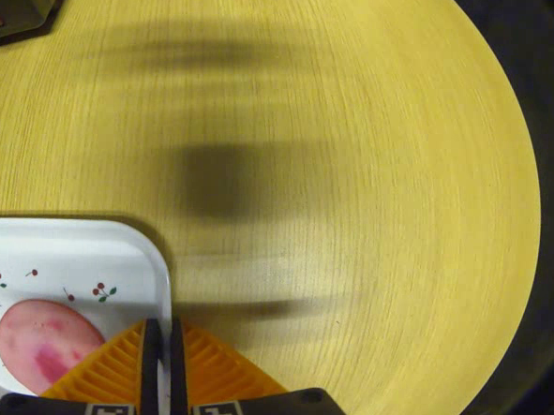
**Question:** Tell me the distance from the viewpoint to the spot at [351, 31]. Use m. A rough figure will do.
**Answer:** The depth is 0.19 metres.

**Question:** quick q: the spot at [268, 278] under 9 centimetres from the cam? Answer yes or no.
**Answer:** No

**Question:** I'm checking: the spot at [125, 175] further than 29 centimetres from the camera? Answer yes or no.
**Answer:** No

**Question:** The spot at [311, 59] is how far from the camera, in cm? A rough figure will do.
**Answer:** 18 centimetres.

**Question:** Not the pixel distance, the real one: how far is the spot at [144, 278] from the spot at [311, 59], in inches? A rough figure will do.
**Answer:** About 7 inches.

